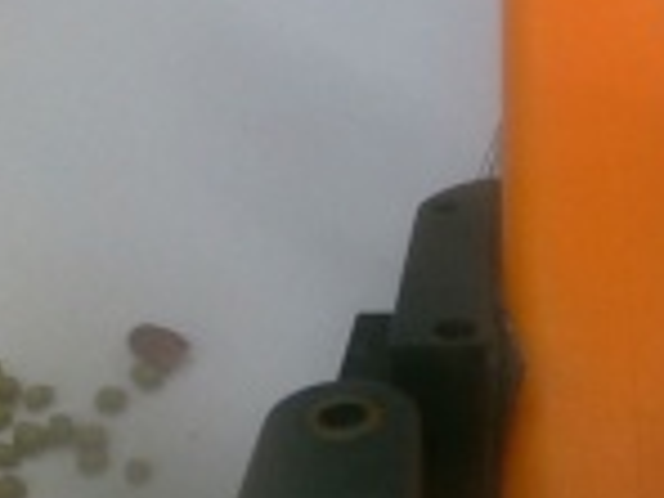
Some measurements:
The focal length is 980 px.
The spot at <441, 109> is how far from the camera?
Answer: 22.4 centimeters
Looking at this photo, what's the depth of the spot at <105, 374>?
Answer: 18.4 centimeters
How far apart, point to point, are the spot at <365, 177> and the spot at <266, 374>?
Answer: 5.2 centimeters
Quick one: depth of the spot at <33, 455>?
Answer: 17.4 centimeters
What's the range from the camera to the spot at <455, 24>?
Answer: 24.3 centimeters
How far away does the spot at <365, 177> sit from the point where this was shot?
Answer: 21.2 centimeters
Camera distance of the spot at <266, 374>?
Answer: 18.2 centimeters
